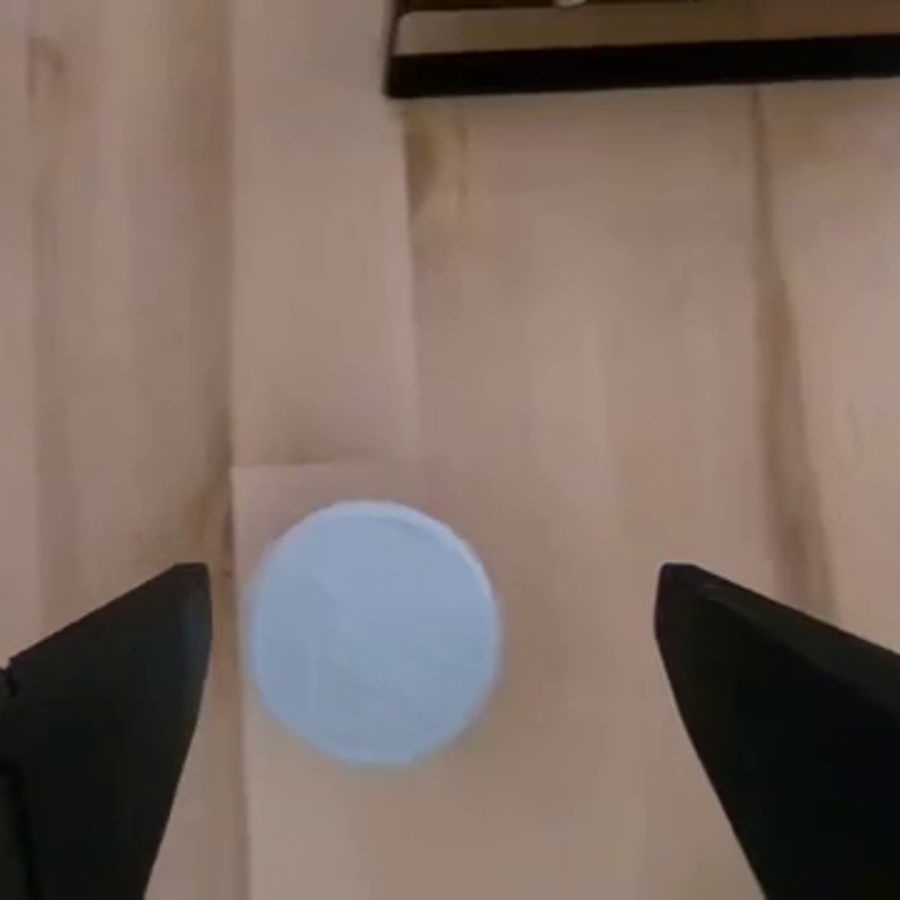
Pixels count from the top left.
[INFO] the cap located at (373, 633) relative to gripper: 1.0 cm to the left, 0.9 cm down, 0.5 cm forward
